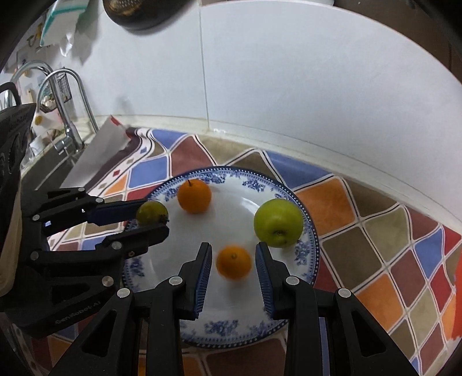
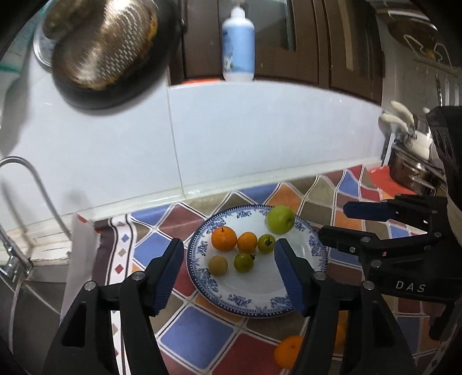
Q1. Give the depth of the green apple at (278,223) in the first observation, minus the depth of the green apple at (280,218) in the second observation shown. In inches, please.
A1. -4.8 in

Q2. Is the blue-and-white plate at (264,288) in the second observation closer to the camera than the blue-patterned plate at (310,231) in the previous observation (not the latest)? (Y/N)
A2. N

